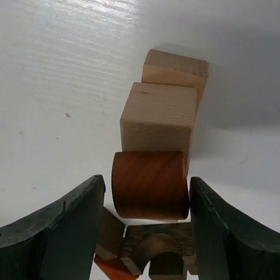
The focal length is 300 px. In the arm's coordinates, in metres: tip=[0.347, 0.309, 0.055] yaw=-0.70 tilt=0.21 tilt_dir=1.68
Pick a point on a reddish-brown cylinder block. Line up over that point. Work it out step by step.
Reddish-brown cylinder block: at (150, 189)
Spot straight below the gripper: (145, 183)
Gap right in the picture ≈ 0.006 m
Gap up in the picture ≈ 0.017 m
Picture right, in the arm's axes = (cos(yaw), sin(yaw)) = (cos(-0.70), sin(-0.70)) = (0.765, -0.644)
Picture up, in the arm's axes = (-sin(yaw), cos(yaw)) = (0.644, 0.765)
Move = gap right × picture right + gap up × picture up = 0.006 × (0.765, -0.644) + 0.017 × (0.644, 0.765) = (0.016, 0.009) m
New position = tip + move = (0.347, 0.309) + (0.016, 0.009) = (0.363, 0.318) m
Distance to move = √(0.016² + 0.009²) = 0.018 m
Lined up before moving (within 0.02 m)? 0.018 < 0.02, so yes
